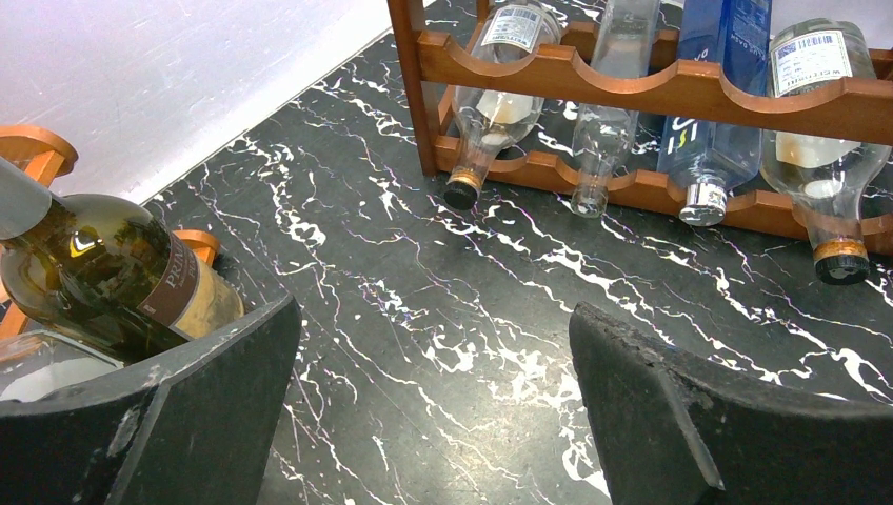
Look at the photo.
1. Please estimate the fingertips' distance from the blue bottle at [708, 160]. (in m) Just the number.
0.331
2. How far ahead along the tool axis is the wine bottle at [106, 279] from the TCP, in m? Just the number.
0.050
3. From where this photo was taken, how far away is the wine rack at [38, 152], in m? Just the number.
0.318
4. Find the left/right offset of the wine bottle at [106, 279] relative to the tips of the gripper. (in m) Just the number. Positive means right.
-0.159
